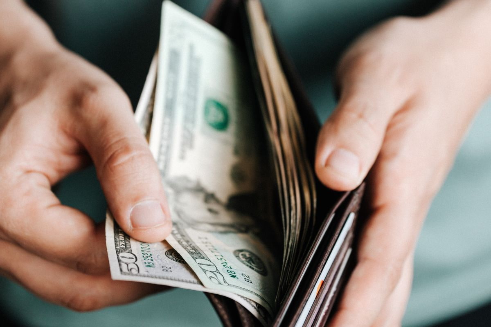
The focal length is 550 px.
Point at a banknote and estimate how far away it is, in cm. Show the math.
Position in the image: (160, 252)
Endpoints: (154, 56), (172, 285)
Size in pixels = √((172 - 154)² + (285 - 56)²) = 230 px
Physical size ≈ 11.8 cm
Depth = focal length · physical size / size in pixels = 550 · 11.8 / 230 = 28.2 cm
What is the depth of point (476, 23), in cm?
43.3
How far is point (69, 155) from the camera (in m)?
0.350
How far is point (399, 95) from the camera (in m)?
0.365
